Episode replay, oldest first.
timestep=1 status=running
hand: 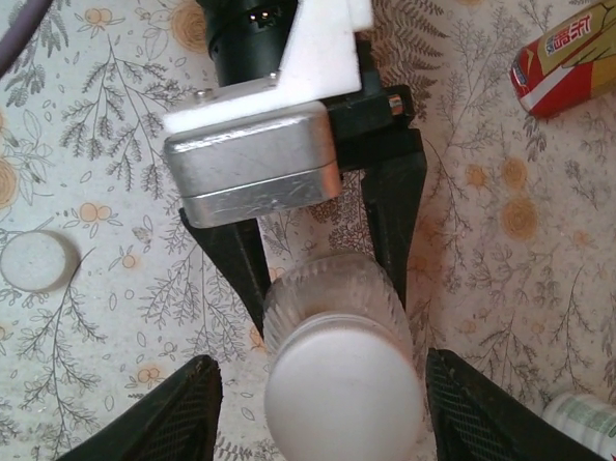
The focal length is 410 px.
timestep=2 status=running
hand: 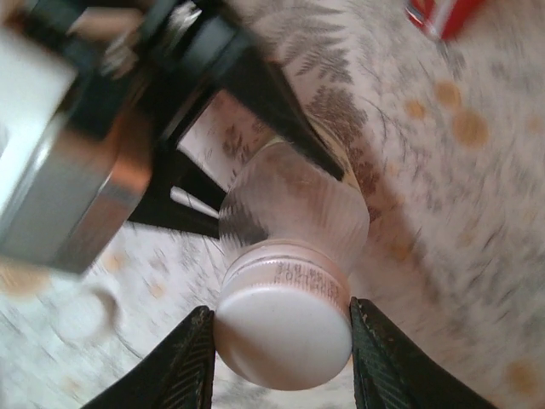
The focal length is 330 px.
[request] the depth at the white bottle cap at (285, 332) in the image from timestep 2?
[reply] Its depth is about 86 mm.
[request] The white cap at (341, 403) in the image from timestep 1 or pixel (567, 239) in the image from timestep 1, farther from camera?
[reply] Pixel (567, 239) in the image from timestep 1, I'd say.
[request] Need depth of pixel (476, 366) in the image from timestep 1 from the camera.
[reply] Somewhere near 328 mm.
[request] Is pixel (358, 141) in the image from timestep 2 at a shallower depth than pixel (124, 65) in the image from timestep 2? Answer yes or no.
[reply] No
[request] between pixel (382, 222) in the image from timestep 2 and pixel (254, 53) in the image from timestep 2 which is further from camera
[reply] pixel (382, 222) in the image from timestep 2
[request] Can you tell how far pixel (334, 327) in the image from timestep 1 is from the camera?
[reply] 102 mm.
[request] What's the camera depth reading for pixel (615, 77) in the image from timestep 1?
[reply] Maybe 282 mm.
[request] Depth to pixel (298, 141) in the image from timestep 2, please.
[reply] Roughly 139 mm from the viewpoint.
